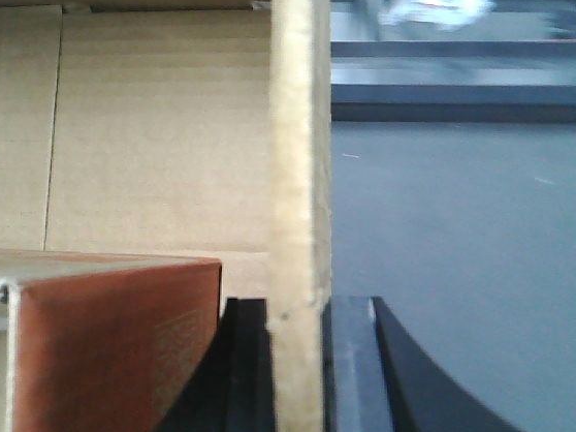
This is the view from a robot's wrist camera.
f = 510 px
So which is further, the red-brown carton at [108, 346] or pixel [25, 214]? Answer in a sentence.
Answer: Pixel [25, 214] sits farther back.
So which is further, pixel [251, 86] or pixel [423, 426]? Answer in a sentence.
Answer: Pixel [251, 86] sits farther back.
So which is further, pixel [571, 268] or pixel [9, 389]? Answer in a sentence.
Answer: Pixel [571, 268] sits farther back.
